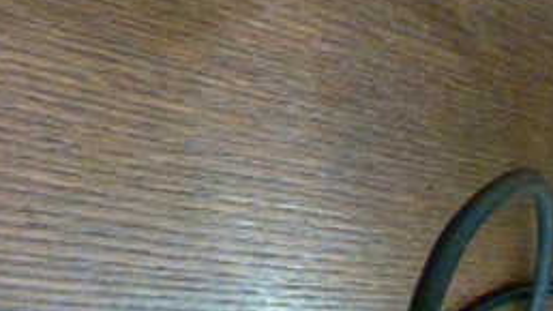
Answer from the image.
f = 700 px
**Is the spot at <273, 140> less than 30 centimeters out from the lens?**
Yes.

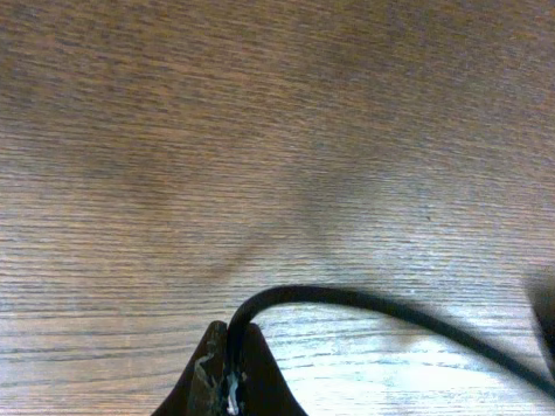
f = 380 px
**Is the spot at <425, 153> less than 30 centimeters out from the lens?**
Yes.

